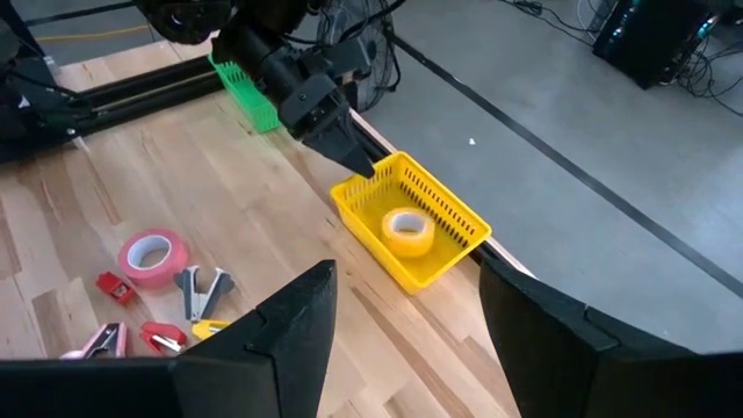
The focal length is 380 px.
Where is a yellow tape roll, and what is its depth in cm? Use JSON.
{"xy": [409, 226], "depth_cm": 44.7}
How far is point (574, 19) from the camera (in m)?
2.82
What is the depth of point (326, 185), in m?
0.50
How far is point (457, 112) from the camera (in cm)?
202.8
